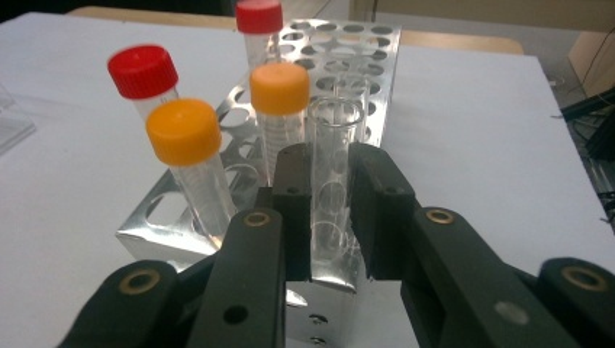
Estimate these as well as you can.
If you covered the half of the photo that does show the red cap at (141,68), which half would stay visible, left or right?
right
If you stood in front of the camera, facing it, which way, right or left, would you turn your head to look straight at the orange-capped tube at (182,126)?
right
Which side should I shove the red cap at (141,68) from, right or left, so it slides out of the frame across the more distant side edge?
left
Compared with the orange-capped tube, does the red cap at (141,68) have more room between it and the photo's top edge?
no
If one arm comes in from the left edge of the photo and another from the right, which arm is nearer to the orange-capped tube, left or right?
left
